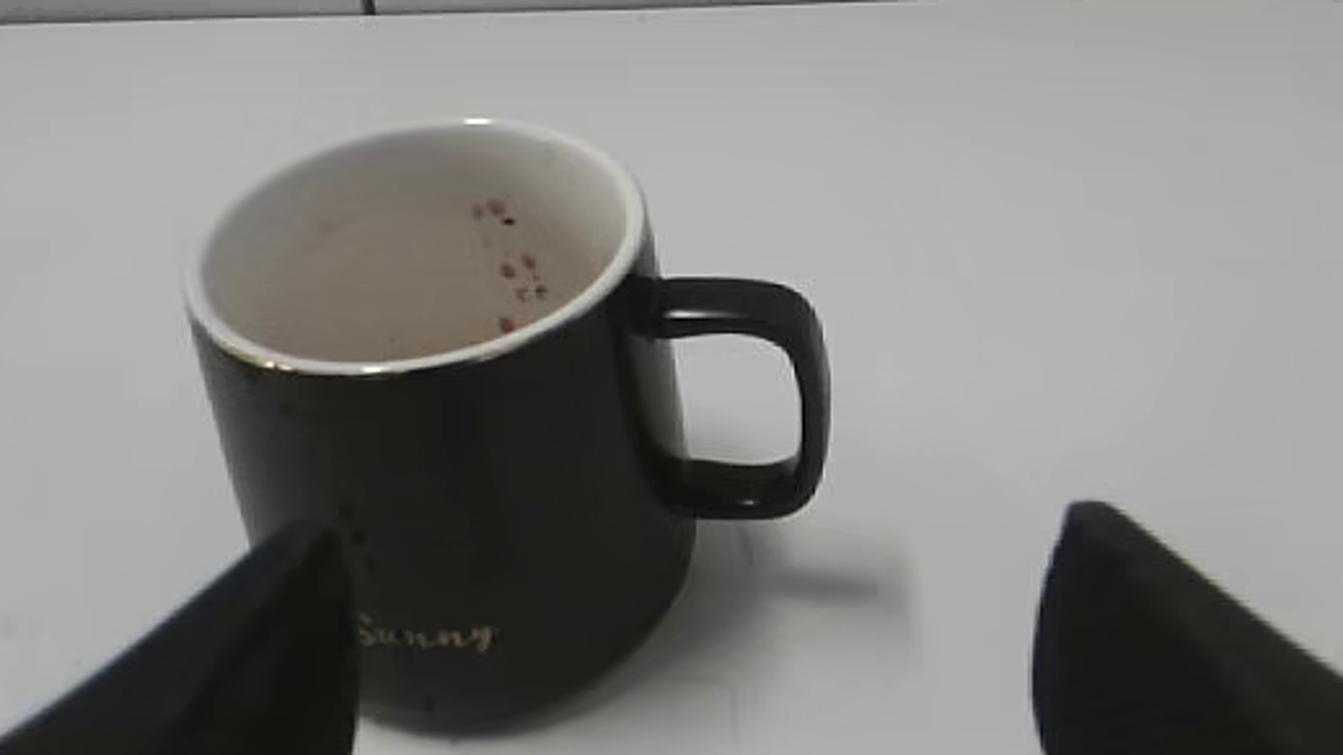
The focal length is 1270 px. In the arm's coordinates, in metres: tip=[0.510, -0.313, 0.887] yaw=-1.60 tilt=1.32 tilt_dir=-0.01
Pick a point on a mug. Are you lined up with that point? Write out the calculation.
Mug: pixel (438, 321)
Spot straight below the gripper: below the image
Error right in the image ~ -0.060 m
Error up in the image ~ 0.144 m
Image right, in the arm's axes = (cos(yaw), sin(yaw)) = (cos(-1.60), sin(-1.60)) = (-0.029, -1.000)
Image up, in the arm's axes = (-sin(yaw), cos(yaw)) = (1.000, -0.029)
Move = error right * image right + error up * image up = -0.060 * (-0.029, -1.000) + 0.144 * (1.000, -0.029) = (0.146, 0.056) m
Goal = tip + move = (0.510, -0.313) + (0.146, 0.056) = (0.656, -0.257) m
Distance to move = sqrt(0.146**2 + 0.056**2) = 0.156 m
Lined up (within 0.02 m)? 0.156 >= 0.02, so no
